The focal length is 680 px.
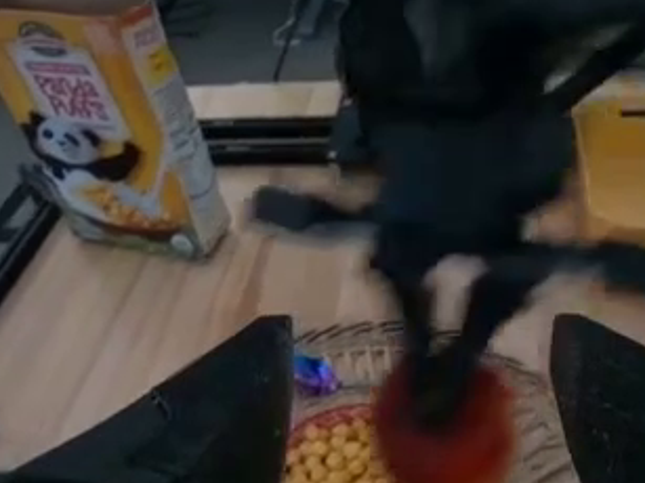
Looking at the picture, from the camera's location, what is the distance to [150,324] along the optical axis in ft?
2.138

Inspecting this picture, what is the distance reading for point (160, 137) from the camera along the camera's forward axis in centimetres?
60.6

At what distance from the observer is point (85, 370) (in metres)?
0.623

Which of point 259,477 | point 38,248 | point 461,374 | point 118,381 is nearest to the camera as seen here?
point 259,477

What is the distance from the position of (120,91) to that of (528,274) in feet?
1.405

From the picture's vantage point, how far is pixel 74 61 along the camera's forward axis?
57.6 cm

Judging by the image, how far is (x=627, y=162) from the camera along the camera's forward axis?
699 mm

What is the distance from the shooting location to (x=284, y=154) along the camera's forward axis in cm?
81.5

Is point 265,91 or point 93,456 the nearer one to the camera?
point 93,456

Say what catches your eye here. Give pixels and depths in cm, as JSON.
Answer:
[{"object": "apple", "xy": [444, 444], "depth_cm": 28.3}]

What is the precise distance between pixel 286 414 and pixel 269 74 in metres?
2.663

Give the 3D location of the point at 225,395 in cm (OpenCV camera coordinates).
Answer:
(-1.0, 1.7, 7.6)

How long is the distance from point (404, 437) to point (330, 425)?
189mm

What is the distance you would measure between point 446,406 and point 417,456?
26 mm

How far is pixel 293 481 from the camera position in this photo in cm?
44.6

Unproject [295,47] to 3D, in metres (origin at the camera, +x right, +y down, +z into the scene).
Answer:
(-0.108, -0.809, 2.833)

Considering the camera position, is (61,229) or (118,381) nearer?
(118,381)

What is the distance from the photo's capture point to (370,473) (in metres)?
0.431
